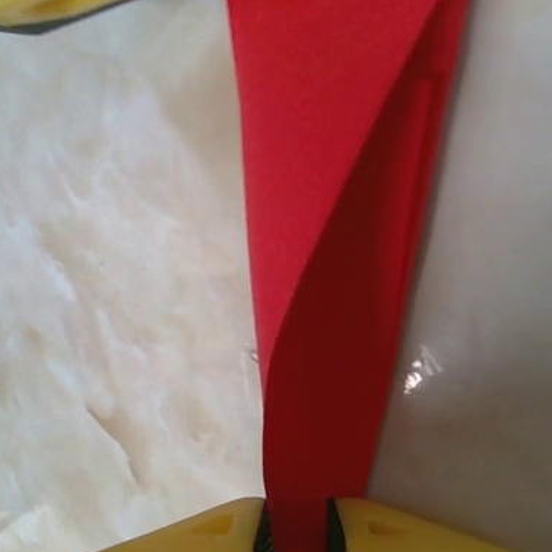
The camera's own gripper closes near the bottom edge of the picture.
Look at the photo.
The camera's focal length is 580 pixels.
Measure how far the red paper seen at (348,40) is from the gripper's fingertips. 75 mm.
